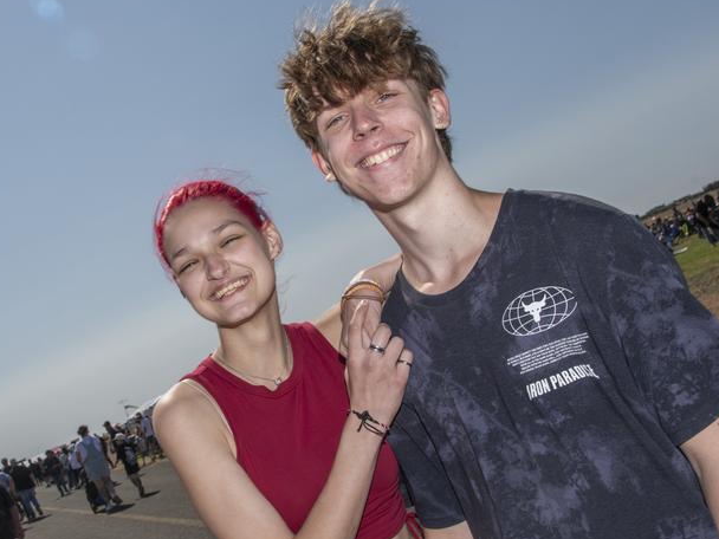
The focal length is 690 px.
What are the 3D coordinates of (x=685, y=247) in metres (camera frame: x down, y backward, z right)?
(-0.96, -30.41, 14.26)

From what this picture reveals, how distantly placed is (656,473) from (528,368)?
1.30ft

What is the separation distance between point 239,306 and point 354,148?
772mm

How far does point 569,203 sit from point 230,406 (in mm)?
1439

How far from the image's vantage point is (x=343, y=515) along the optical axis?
7.10 ft

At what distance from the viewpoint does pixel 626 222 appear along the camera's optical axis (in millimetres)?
1736

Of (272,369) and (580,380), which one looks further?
(272,369)

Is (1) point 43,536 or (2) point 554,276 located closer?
(2) point 554,276

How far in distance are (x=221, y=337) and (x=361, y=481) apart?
94 cm

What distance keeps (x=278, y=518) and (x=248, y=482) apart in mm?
157

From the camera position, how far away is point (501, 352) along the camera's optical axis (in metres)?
1.88

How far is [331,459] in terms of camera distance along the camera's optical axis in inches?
102

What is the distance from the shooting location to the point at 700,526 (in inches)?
66.4

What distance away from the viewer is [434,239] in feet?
7.08

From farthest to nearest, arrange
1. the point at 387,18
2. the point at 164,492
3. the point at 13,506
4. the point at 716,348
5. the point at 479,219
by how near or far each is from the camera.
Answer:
the point at 164,492 → the point at 13,506 → the point at 387,18 → the point at 479,219 → the point at 716,348

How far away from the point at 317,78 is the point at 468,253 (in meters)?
0.85

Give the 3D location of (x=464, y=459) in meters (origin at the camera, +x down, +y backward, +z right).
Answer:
(0.56, -2.03, 0.31)

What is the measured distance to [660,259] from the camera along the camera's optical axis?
5.44 feet

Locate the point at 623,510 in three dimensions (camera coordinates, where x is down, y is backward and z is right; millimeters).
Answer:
(600, -1724, 659)

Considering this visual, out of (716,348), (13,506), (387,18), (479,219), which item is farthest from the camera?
(13,506)

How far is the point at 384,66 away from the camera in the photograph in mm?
2361

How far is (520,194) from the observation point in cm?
199
